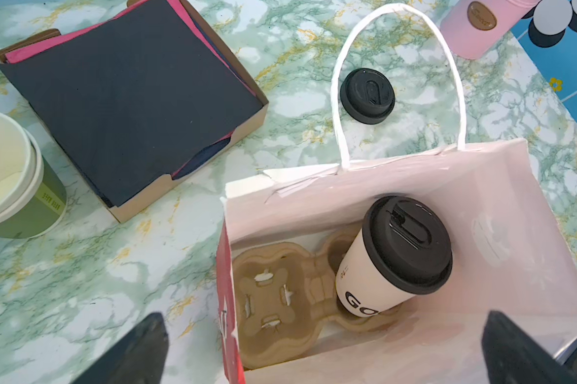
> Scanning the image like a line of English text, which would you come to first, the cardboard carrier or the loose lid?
the cardboard carrier
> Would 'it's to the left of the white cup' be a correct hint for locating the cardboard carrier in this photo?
yes
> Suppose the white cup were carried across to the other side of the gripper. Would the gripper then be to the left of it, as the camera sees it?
no
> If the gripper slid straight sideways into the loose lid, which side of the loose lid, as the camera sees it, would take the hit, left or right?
left
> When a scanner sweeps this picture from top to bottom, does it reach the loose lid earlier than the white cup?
yes
